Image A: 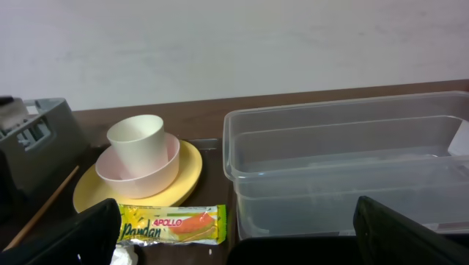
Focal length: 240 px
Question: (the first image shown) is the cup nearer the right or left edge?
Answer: Left

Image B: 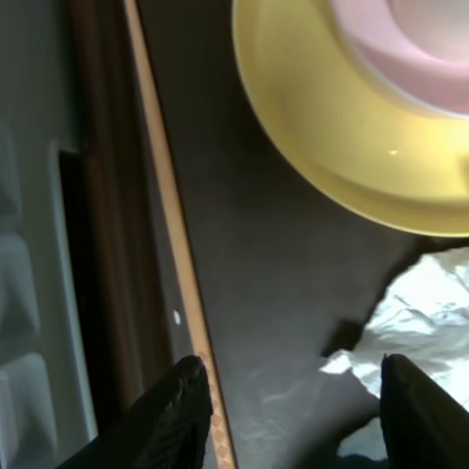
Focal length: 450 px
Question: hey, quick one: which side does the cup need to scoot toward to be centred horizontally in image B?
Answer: Left

